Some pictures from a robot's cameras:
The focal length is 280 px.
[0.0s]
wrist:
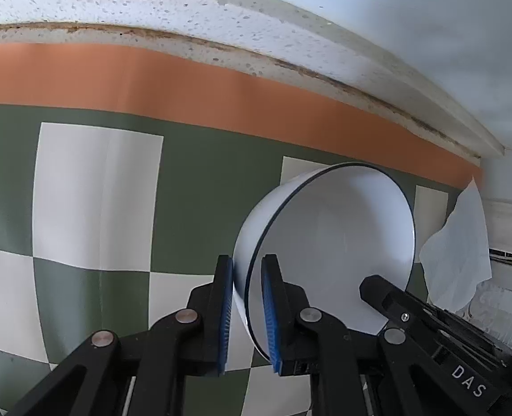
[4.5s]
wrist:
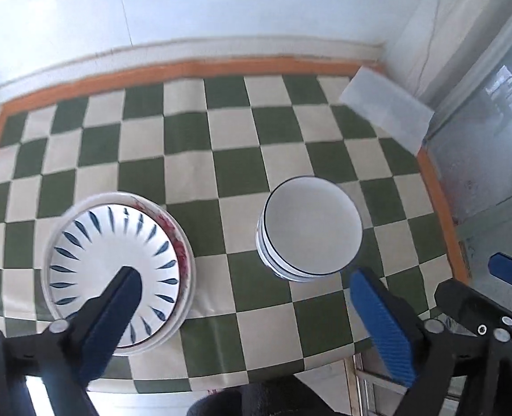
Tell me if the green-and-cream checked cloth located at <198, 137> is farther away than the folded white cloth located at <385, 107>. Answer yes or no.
no
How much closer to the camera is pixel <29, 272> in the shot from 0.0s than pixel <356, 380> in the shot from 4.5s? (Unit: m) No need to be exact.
0.82 metres
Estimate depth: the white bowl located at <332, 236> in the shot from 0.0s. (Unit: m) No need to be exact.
around 0.17 metres
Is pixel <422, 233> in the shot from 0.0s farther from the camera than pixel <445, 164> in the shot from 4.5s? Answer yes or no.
no
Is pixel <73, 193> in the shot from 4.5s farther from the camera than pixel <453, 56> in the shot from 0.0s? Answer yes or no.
yes
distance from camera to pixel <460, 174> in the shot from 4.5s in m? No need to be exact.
around 0.49 metres
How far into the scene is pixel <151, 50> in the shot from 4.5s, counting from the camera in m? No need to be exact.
around 0.42 metres
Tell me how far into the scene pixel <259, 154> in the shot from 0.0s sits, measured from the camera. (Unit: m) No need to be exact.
around 0.16 metres
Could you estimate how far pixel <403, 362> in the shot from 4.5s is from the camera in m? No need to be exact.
around 0.07 metres
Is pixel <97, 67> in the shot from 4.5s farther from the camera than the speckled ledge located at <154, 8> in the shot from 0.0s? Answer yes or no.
yes
